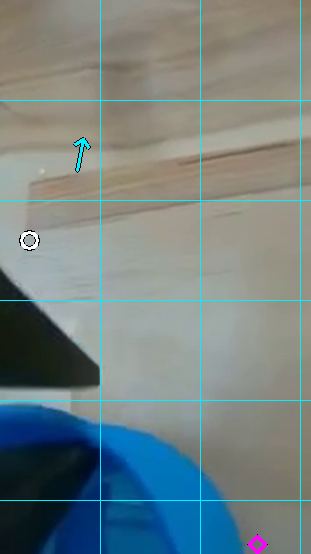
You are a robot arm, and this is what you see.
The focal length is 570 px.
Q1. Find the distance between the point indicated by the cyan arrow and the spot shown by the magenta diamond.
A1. 4.9 inches

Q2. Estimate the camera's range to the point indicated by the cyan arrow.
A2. 7.1 inches

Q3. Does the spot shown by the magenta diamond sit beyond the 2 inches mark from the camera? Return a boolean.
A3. true

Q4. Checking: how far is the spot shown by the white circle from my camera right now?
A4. 7.1 inches

